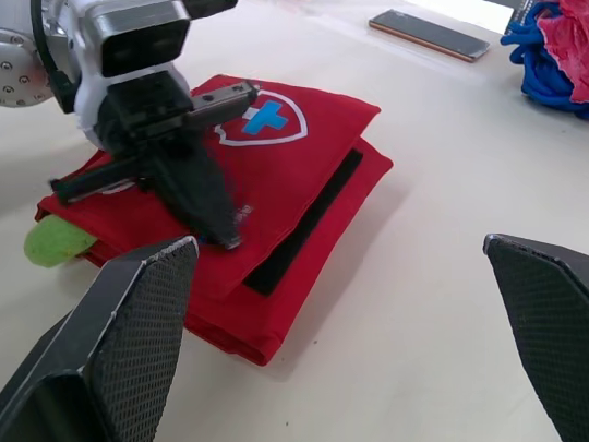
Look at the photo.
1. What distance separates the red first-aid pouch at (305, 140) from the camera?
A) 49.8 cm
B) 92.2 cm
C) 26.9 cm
C) 26.9 cm
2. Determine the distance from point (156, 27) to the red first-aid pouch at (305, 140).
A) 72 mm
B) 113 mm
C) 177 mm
B) 113 mm
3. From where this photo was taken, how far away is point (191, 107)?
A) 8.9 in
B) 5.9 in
A) 8.9 in
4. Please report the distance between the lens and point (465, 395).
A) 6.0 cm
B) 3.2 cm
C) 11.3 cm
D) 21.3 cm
D) 21.3 cm
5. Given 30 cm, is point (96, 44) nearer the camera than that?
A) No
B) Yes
B) Yes
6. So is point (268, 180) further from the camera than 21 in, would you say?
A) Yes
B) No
B) No
